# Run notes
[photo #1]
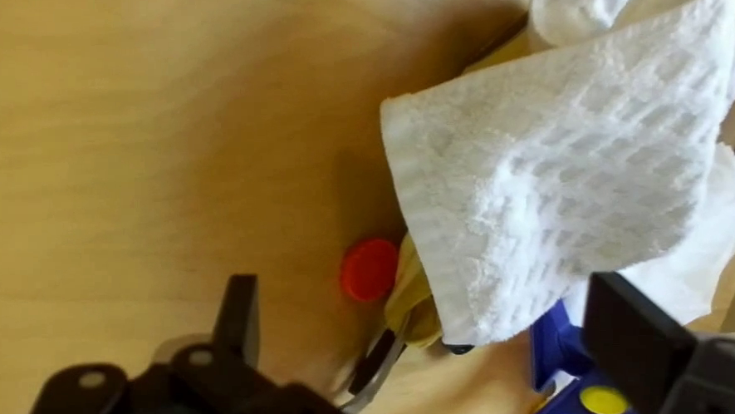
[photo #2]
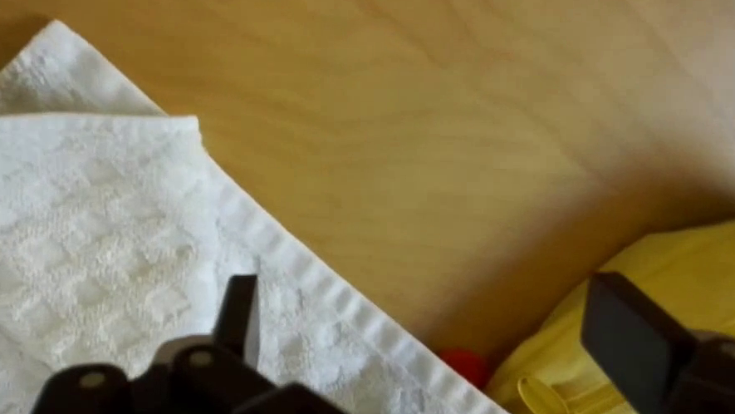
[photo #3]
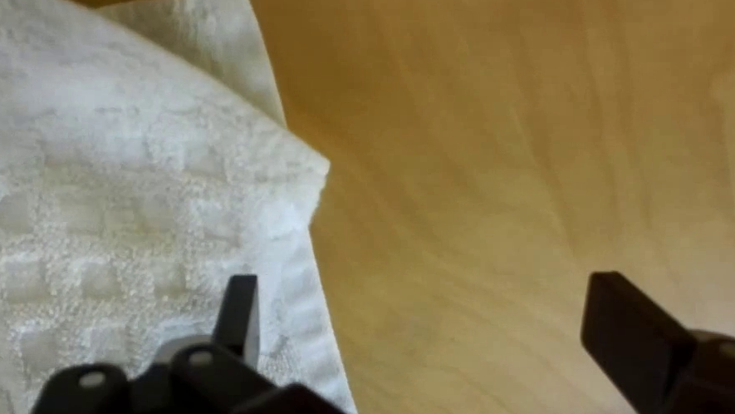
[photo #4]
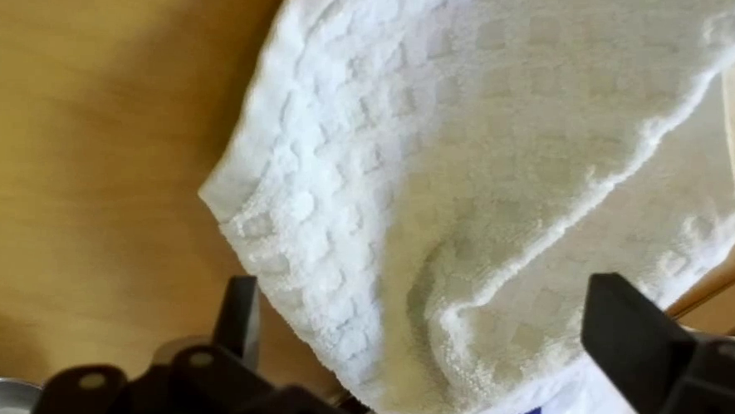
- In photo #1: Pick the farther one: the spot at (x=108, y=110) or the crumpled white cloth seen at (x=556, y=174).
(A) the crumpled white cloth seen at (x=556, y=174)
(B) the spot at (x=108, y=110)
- (A) the crumpled white cloth seen at (x=556, y=174)
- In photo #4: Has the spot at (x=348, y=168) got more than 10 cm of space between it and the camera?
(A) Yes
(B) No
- (A) Yes
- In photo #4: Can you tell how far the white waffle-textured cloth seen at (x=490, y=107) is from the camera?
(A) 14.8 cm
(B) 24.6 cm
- (B) 24.6 cm
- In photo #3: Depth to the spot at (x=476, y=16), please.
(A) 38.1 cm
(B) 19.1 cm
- (B) 19.1 cm
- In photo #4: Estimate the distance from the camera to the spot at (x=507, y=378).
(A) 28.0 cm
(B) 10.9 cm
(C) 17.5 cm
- (A) 28.0 cm
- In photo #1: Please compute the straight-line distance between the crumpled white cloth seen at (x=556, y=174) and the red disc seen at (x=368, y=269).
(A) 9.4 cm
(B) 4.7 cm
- (A) 9.4 cm
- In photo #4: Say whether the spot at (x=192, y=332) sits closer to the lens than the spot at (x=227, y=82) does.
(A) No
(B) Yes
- (A) No
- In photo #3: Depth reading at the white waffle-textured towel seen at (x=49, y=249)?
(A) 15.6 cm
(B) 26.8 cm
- (A) 15.6 cm
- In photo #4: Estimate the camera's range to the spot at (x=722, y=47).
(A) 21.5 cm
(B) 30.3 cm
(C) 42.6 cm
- (A) 21.5 cm
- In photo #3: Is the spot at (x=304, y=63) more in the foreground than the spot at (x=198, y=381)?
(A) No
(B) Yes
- (A) No
